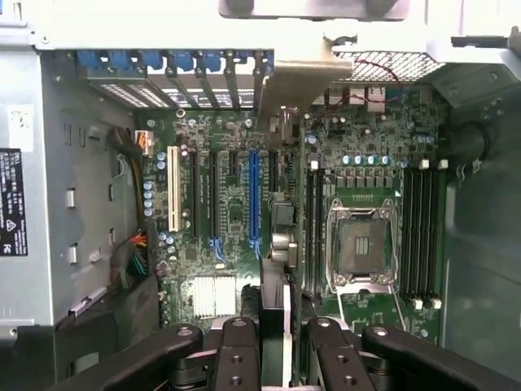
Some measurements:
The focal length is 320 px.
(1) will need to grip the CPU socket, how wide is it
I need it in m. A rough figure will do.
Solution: 0.07
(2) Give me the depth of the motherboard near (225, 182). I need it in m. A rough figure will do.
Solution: 0.33
